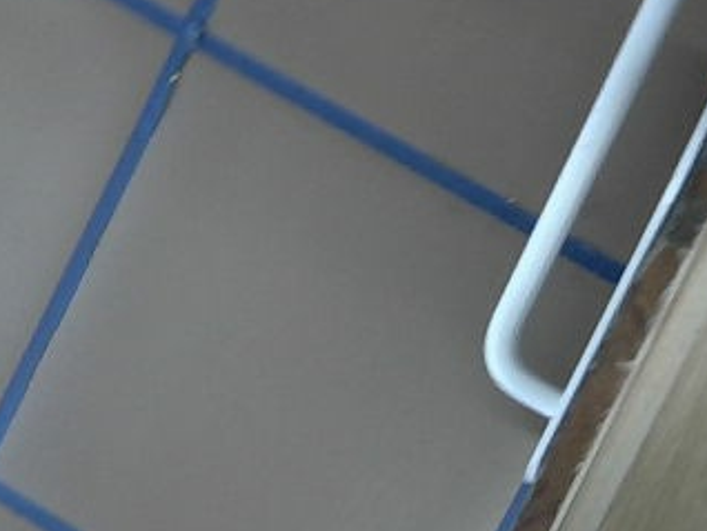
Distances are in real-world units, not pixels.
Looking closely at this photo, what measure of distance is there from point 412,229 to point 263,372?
9.7cm

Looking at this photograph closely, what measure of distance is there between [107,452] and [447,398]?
0.556 feet

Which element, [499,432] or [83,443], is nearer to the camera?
[499,432]

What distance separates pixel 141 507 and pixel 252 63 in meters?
0.218

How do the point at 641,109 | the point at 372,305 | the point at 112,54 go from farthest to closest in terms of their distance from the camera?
the point at 112,54 > the point at 372,305 > the point at 641,109

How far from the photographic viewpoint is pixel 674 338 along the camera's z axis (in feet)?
0.953

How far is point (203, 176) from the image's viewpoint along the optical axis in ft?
1.616

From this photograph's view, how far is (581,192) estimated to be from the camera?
30.6 cm

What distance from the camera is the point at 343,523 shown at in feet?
1.569

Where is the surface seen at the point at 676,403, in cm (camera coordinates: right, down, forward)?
(10.6, 4.5, 32.7)

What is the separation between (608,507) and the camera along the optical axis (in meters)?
0.328

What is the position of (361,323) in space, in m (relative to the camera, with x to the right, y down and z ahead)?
(0.004, 0.027, 0.474)

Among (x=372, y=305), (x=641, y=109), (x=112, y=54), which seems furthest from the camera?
(x=112, y=54)

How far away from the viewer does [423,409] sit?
467 millimetres

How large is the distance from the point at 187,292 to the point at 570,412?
26.3 centimetres

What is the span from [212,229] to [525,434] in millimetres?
174

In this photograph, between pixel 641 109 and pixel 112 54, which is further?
pixel 112 54

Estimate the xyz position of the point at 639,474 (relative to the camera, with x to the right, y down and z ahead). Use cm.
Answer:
(9.4, 6.9, 32.9)

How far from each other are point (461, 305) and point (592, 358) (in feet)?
0.602

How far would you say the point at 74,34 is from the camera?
1.668ft

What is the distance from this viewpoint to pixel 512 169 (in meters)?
0.454

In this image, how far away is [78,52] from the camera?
0.508 metres
